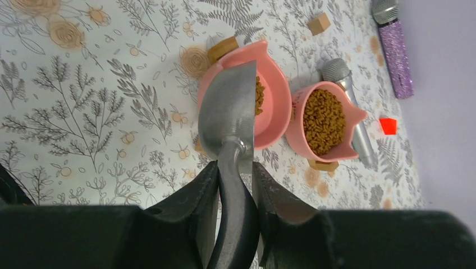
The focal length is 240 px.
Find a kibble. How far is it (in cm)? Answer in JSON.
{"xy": [324, 117], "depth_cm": 38.1}
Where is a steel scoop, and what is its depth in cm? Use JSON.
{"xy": [227, 109], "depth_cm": 15.6}
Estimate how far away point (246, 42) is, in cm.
36.1
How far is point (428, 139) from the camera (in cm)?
63.0
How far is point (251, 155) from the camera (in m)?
0.153
